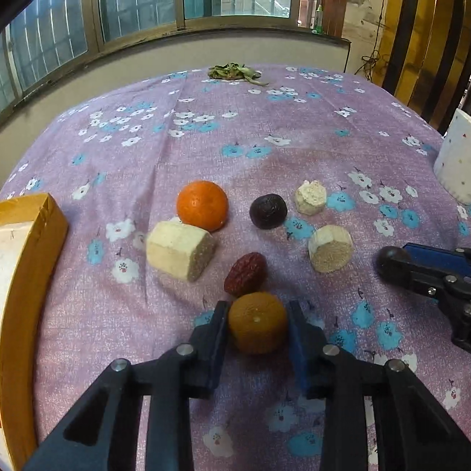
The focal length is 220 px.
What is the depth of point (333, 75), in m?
0.41
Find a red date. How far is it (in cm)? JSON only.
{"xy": [245, 274], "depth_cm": 12.4}
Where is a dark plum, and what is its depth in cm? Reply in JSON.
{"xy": [268, 211], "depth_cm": 14.4}
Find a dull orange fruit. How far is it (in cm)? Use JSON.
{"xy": [257, 322], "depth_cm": 9.9}
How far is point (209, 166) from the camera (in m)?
0.19
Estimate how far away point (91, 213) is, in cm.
16.0
